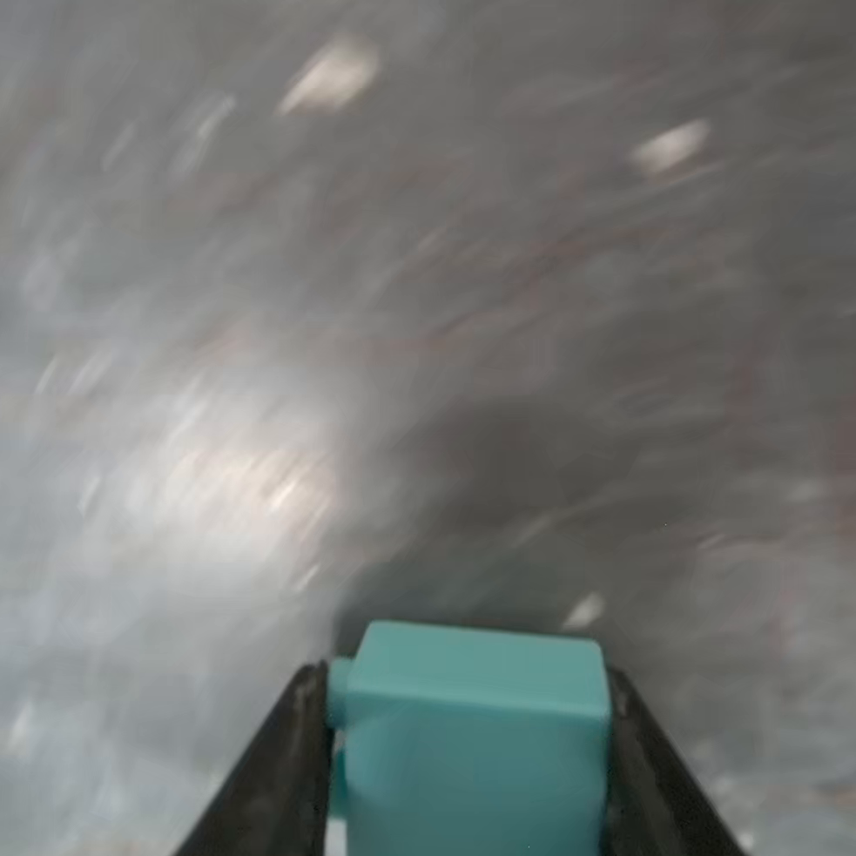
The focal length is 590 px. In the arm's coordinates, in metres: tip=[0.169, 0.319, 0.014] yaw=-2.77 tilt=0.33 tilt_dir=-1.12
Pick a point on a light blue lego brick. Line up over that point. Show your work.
Light blue lego brick: pixel (473, 751)
Going straight down, the gripper lands at: (474, 694)
Offset right in the image: about 0.000 m
Offset up in the image: about 0.003 m
Image right, in the arm's axes = (cos(yaw), sin(yaw)) = (cos(-2.77), sin(-2.77)) = (-0.932, -0.363)
Image up, in the arm's axes = (-sin(yaw), cos(yaw)) = (0.363, -0.932)
Move = offset right * image right + offset up * image up = 0.000 * (-0.932, -0.363) + 0.003 * (0.363, -0.932) = (0.001, -0.003) m
New position = tip + move = (0.169, 0.319) + (0.001, -0.003) = (0.170, 0.316) m
Length of the move = sqrt(0.001^2 + (-0.003)^2) = 0.003 m
Already lined up (within 0.02 m)? 0.003 < 0.02, so yes
